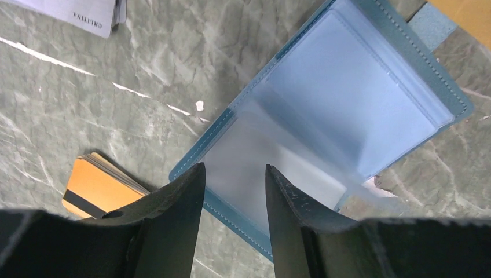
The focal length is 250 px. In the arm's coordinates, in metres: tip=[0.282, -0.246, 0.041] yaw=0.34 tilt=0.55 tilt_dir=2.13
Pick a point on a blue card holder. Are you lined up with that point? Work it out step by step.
Blue card holder: pixel (353, 95)
Going straight down, the gripper lands at: (238, 159)
Error right in the picture ≈ 0.067 m
Error up in the picture ≈ 0.042 m
Picture right, in the arm's axes = (cos(yaw), sin(yaw)) = (cos(0.34), sin(0.34)) = (0.943, 0.333)
Picture up, in the arm's axes = (-sin(yaw), cos(yaw)) = (-0.333, 0.943)
Move = error right × picture right + error up × picture up = 0.067 × (0.943, 0.333) + 0.042 × (-0.333, 0.943) = (0.049, 0.062) m
Target = tip + move = (0.282, -0.246) + (0.049, 0.062) = (0.331, -0.184) m
Distance to move = √(0.049² + 0.062²) = 0.079 m
Lined up (within 0.02 m)? 0.079 ≥ 0.02, so no
